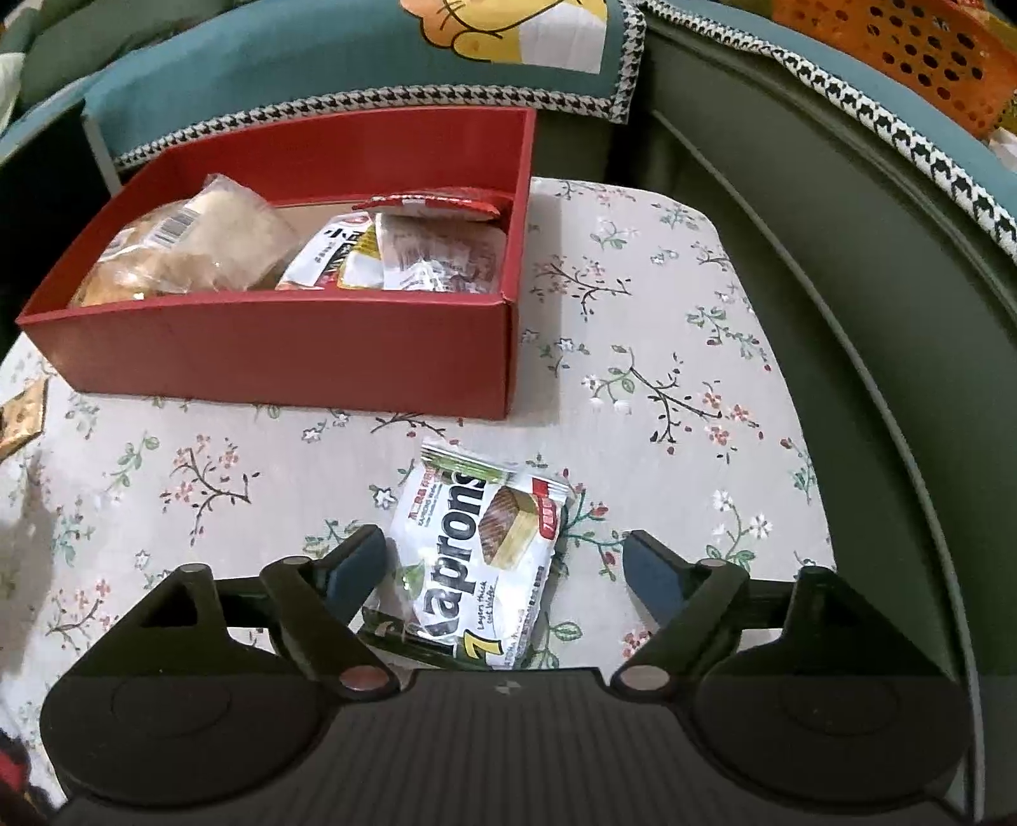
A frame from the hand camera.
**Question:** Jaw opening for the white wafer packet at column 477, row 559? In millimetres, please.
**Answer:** 56 millimetres

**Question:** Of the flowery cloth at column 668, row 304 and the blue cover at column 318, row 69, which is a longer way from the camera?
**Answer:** the blue cover

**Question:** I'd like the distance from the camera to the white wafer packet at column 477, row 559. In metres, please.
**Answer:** 0.153 metres

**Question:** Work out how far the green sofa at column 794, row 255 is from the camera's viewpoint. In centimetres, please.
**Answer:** 28.8 centimetres

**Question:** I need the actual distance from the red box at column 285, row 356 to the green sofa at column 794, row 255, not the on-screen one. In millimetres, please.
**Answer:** 336 millimetres

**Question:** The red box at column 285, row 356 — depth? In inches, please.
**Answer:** 6.7 inches

